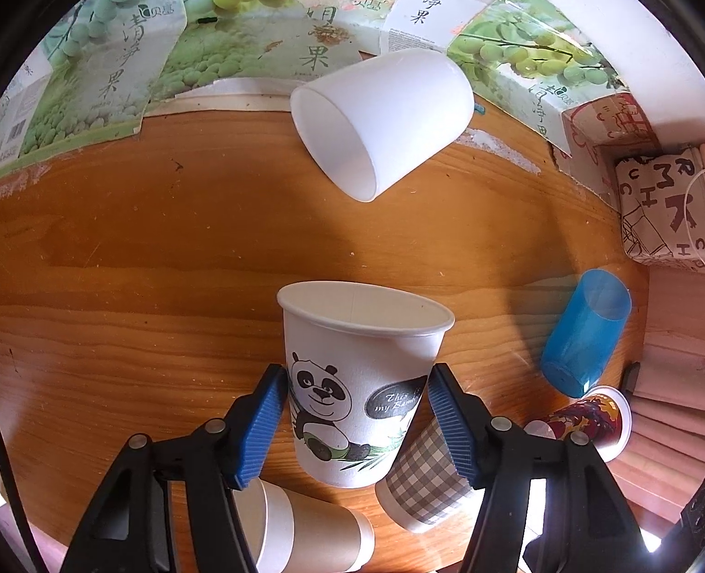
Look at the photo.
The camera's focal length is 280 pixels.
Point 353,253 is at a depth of 15.9 cm.
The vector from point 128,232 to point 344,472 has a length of 17.0 cm.
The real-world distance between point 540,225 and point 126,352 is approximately 31.8 cm.
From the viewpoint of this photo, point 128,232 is 12.4 cm away.
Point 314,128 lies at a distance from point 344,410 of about 12.5 cm.
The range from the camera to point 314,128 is 12.2 cm.
